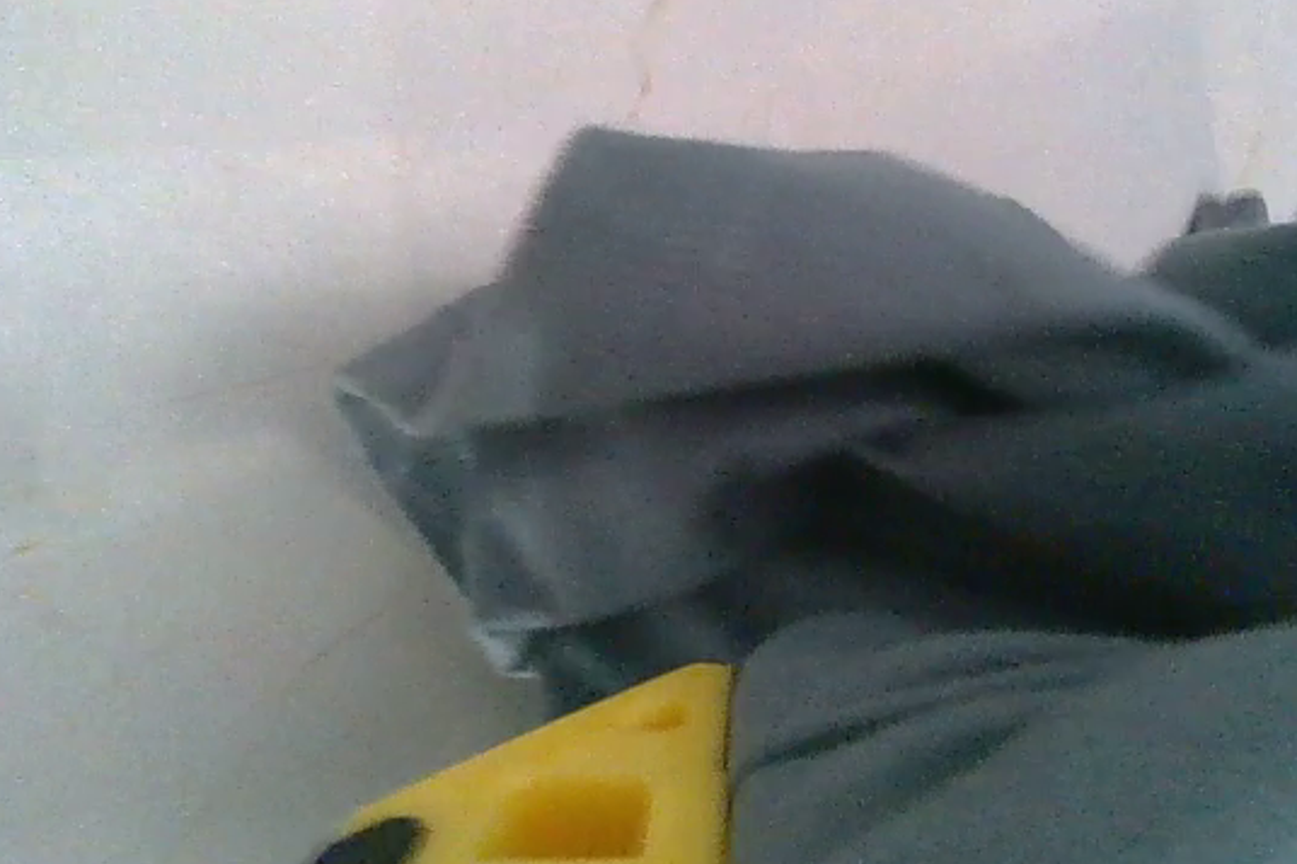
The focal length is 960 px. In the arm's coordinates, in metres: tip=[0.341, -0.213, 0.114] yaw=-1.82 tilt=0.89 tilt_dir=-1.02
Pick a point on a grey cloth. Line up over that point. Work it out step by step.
Grey cloth: at (1288, 780)
Spot straight below the gripper: (738, 716)
Offset right in the image ≈ 0.001 m
Offset up in the image ≈ 0.004 m
Image right, in the arm's axes = (cos(yaw), sin(yaw)) = (cos(-1.82), sin(-1.82)) = (-0.247, -0.969)
Image up, in the arm's axes = (-sin(yaw), cos(yaw)) = (0.969, -0.247)
Move = offset right × image right + offset up × image up = 0.001 × (-0.247, -0.969) + 0.004 × (0.969, -0.247) = (0.004, -0.002) m
Target = tip + move = (0.341, -0.213) + (0.004, -0.002) = (0.345, -0.215) m
Distance to move = √(0.004² + (-0.002)²) = 0.004 m
Lined up already (within 0.02 m)? 0.004 < 0.02, so yes
